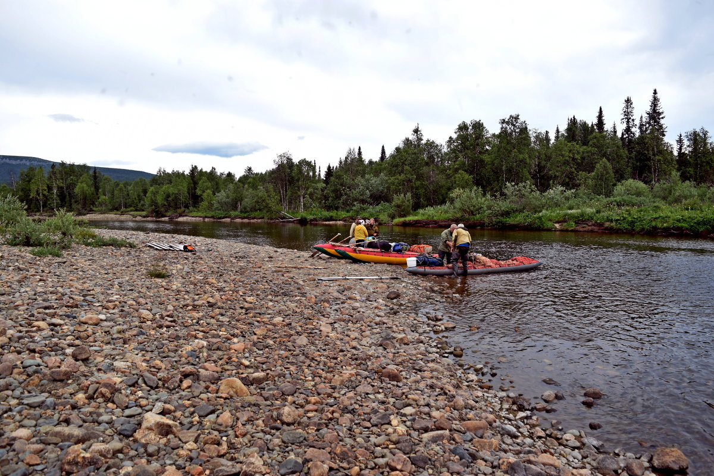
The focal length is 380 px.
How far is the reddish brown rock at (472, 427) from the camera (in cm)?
536.3
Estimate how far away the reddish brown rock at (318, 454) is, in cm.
427.3
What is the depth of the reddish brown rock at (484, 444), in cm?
493.8
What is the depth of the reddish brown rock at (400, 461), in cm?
431.1
